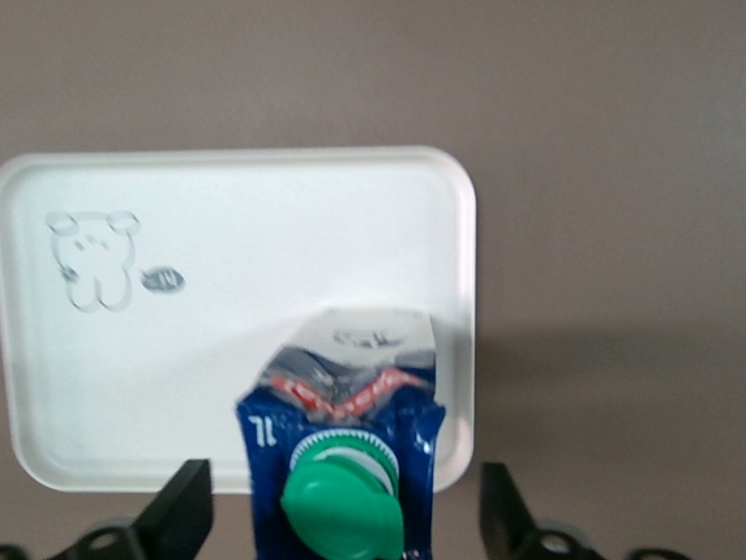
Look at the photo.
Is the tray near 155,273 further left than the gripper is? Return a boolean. True
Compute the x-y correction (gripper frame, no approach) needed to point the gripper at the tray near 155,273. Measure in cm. 13.7 centimeters left, 5.5 centimeters up
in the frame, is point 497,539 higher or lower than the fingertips Lower
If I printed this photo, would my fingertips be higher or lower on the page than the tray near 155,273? Lower
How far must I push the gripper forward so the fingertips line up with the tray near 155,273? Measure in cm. 17.4 centimeters
